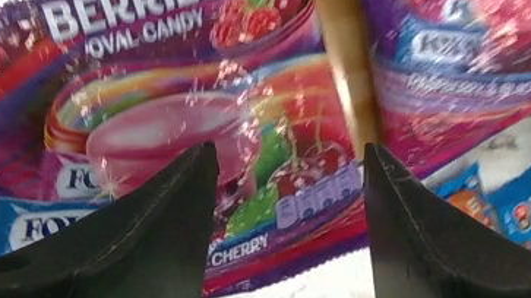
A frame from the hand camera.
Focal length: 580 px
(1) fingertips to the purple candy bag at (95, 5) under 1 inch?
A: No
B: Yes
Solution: A
